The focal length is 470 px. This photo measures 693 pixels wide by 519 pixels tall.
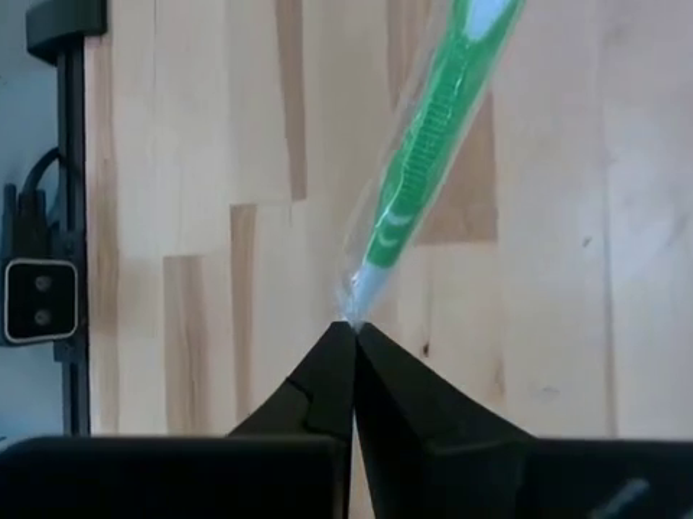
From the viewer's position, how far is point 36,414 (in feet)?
1.793

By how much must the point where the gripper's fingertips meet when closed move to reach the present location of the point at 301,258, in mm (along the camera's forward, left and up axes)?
(128, 25, 19)

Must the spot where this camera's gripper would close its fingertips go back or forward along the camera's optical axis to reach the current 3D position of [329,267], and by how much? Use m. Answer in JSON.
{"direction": "forward", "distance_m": 0.124}

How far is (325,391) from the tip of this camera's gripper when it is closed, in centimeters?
3.9

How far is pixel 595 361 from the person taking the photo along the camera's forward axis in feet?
0.673

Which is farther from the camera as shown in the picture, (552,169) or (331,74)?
(331,74)

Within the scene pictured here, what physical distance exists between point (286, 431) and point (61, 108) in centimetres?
30.2

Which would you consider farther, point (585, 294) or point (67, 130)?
point (67, 130)

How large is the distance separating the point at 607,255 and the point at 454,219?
0.210ft

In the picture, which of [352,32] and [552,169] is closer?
[552,169]

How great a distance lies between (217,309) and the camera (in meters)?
0.249

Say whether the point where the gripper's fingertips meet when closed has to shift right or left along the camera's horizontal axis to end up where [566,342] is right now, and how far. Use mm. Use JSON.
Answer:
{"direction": "right", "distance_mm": 92}

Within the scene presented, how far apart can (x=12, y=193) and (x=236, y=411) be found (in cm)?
17.0

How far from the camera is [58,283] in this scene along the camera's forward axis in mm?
247

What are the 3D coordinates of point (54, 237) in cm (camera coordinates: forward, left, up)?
(26.0, 17.1, 1.3)

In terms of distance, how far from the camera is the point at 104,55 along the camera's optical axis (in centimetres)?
27.0

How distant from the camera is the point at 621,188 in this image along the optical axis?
8.04 inches

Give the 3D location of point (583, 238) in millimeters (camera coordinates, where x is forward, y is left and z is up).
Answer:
(207, -100, 9)

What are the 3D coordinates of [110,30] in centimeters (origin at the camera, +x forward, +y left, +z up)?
(27.0, 14.2, 13.8)

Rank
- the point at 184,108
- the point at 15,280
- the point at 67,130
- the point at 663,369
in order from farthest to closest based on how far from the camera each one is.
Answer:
the point at 67,130 → the point at 184,108 → the point at 15,280 → the point at 663,369

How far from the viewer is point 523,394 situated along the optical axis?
21.2 centimetres

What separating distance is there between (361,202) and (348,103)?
50 millimetres

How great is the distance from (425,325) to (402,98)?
10.8 cm

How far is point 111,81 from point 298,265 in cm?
16.3

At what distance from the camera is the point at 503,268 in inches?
8.45

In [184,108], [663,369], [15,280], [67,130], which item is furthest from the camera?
[67,130]

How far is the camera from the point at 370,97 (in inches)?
9.08
